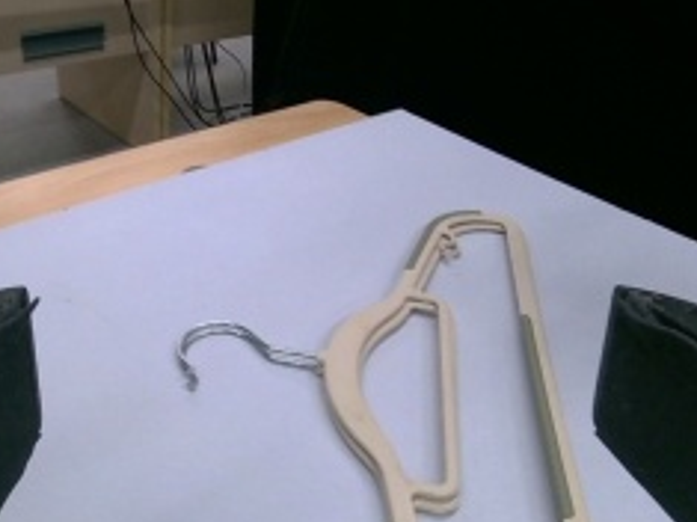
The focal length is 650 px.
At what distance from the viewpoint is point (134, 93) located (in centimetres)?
176.7

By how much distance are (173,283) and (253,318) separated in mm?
60

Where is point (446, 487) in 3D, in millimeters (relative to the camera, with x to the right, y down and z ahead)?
(44, 105, 305)

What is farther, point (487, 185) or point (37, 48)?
point (37, 48)

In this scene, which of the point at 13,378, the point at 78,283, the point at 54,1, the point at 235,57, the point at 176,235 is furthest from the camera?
the point at 235,57

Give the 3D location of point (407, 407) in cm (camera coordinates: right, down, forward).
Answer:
(3.0, 7.9, 35.3)

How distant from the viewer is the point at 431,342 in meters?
0.401

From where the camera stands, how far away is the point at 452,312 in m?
0.429

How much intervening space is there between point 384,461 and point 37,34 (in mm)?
1437

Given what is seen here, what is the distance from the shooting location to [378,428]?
326 mm

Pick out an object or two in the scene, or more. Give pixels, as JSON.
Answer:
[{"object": "hanger", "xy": [428, 413]}]

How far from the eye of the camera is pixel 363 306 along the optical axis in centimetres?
41.8

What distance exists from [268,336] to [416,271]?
4.76 inches

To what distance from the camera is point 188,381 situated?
13.22 inches

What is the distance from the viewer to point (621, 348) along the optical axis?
0.095 metres

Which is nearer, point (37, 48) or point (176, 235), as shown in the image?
point (176, 235)

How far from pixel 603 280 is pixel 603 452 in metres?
0.174

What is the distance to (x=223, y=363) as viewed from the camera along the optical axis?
35.2cm
